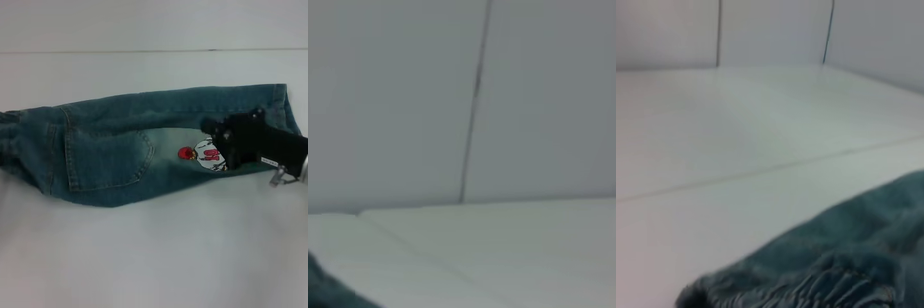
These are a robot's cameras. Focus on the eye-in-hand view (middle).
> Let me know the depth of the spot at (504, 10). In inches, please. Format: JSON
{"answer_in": 36.0}
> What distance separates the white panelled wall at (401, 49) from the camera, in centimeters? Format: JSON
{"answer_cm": 84.3}
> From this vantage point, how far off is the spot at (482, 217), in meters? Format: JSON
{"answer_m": 0.935}
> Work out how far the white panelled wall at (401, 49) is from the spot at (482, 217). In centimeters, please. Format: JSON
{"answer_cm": 27.3}
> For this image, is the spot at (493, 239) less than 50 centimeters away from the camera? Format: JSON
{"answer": false}
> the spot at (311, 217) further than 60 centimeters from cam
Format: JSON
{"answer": true}
